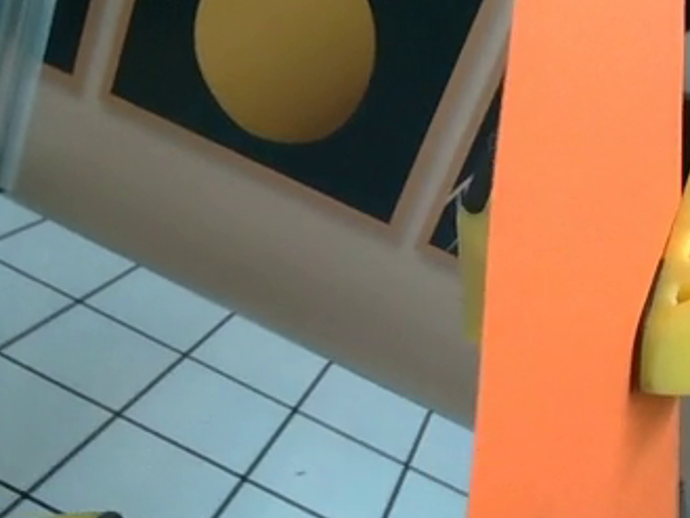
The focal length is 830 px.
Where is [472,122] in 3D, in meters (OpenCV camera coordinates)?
(0.118, -0.125, 0.753)

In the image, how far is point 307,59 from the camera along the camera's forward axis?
0.785m

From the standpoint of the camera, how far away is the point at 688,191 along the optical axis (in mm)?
179

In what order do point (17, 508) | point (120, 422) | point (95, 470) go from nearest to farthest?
point (17, 508), point (95, 470), point (120, 422)

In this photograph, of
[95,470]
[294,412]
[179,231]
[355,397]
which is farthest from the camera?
[179,231]

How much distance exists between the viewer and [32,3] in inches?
32.73

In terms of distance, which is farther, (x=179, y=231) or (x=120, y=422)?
(x=179, y=231)

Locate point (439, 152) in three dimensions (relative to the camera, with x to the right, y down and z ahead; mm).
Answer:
(89, -100, 771)

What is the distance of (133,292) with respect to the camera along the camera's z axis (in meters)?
0.748

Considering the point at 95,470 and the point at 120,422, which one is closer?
the point at 95,470

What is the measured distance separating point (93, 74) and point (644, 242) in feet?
2.580

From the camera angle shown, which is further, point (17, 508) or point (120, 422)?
point (120, 422)

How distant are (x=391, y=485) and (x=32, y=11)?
570 millimetres

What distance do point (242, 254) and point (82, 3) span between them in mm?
289

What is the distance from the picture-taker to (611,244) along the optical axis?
0.439ft

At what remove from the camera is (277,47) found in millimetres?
790

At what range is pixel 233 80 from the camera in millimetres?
813

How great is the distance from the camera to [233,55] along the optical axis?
806 mm

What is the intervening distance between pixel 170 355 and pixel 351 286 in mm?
210

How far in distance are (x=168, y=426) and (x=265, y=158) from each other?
1.017 ft

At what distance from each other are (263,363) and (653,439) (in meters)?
0.563

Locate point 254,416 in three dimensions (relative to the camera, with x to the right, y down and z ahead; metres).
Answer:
(-0.068, 0.122, 0.653)

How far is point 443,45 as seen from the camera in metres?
0.742
